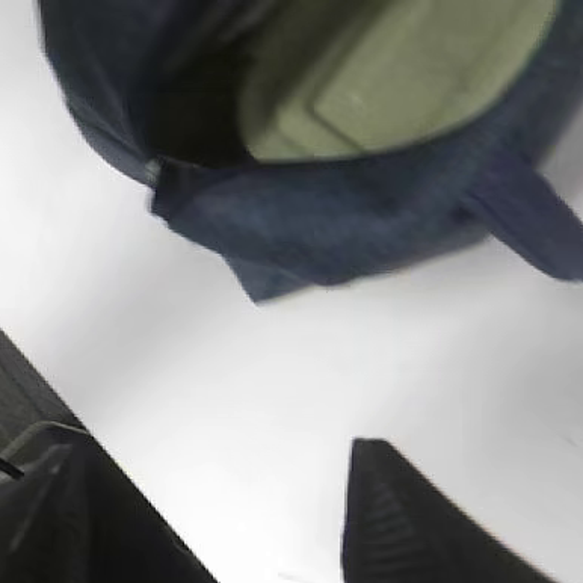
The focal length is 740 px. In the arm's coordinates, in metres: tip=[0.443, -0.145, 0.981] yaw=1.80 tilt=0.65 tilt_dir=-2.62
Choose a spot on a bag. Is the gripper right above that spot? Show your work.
Bag: pixel (339, 227)
Going straight down, the gripper lands at: (302, 481)
Offset right in the image ≈ 0.021 m
Offset up in the image ≈ 0.060 m
Image right, in the arm's axes = (cos(yaw), sin(yaw)) = (cos(1.80), sin(1.80)) = (-0.227, 0.974)
Image up, in the arm's axes = (-sin(yaw), cos(yaw)) = (-0.974, -0.227)
Move = offset right × image right + offset up × image up = 0.021 × (-0.227, 0.974) + 0.060 × (-0.974, -0.227) = (-0.063, 0.007) m
New position = tip + move = (0.443, -0.145) + (-0.063, 0.007) = (0.380, -0.138) m
Length of the move = √((-0.063)² + 0.007²) = 0.063 m
Lined up (within 0.02 m)? 0.063 ≥ 0.02, so no
